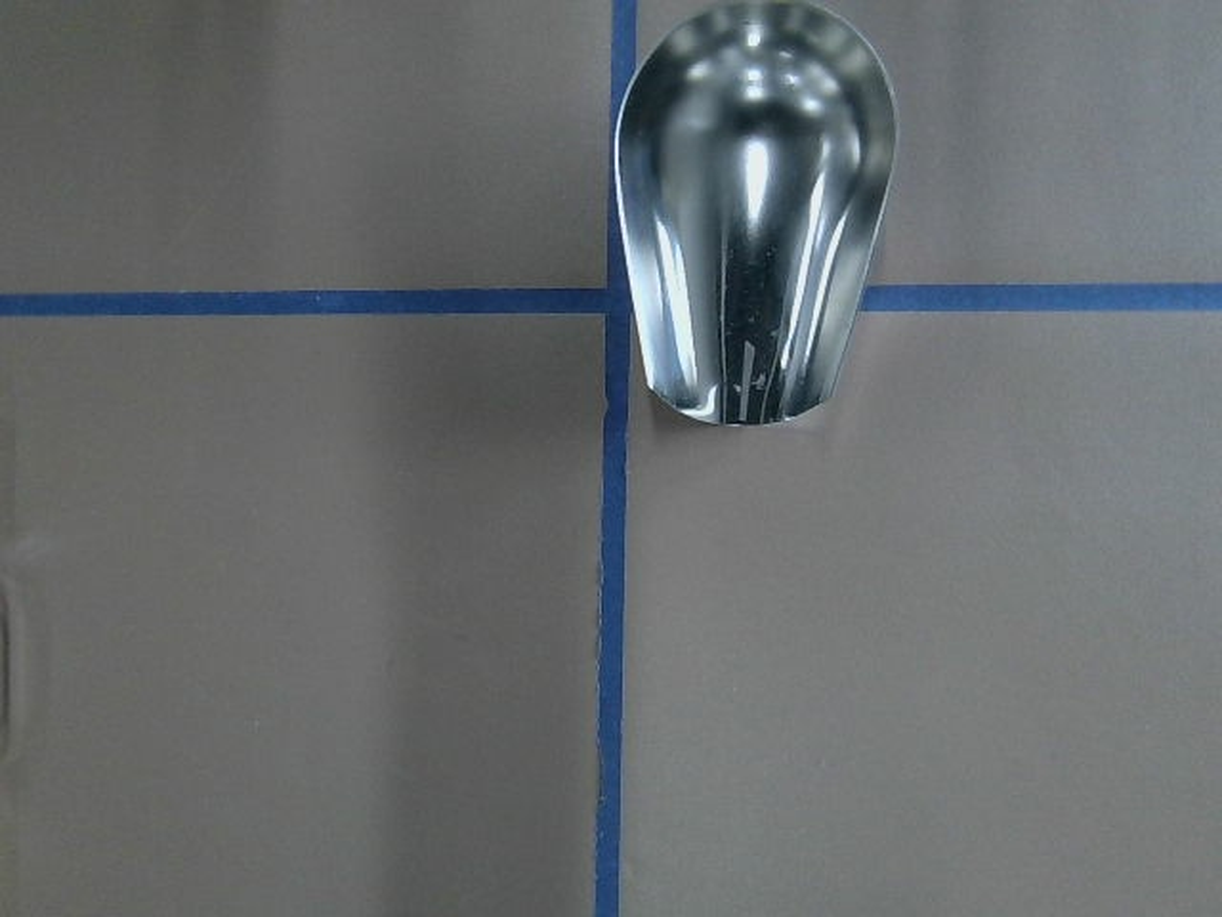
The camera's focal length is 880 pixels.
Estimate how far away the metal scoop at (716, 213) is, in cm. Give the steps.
True size ≈ 9.3 cm
Endpoints: (617, 213), (883, 213)
Apparent size = 883 - 617 = 266 px
Depth = focal length × true size / apparent size = 880 × 9.3 / 266 = 30.8 cm
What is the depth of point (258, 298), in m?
0.373
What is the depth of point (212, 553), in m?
0.378
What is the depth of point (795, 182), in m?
0.311
